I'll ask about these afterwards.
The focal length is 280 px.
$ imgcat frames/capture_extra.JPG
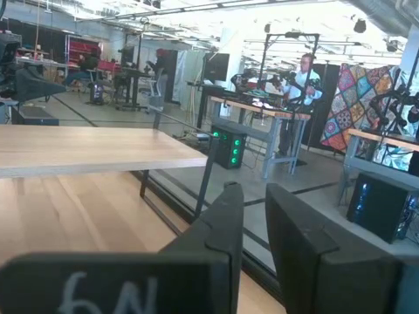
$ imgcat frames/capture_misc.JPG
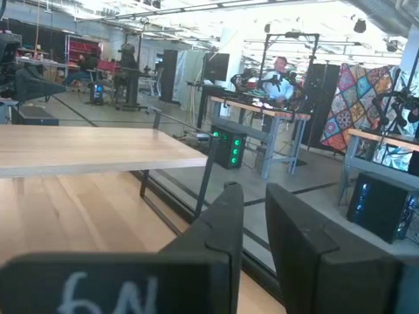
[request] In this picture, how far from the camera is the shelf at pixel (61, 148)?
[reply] The shelf at pixel (61, 148) sits 0.38 m from the camera.
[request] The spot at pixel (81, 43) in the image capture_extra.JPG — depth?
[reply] From where the picture was taken, the spot at pixel (81, 43) in the image capture_extra.JPG is about 4.54 m away.
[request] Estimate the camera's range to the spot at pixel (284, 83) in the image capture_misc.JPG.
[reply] Seen from the camera, the spot at pixel (284, 83) in the image capture_misc.JPG lies at a depth of 3.62 m.
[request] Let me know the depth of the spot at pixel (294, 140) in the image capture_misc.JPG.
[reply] The distance between the lens and the spot at pixel (294, 140) in the image capture_misc.JPG is 3.74 m.
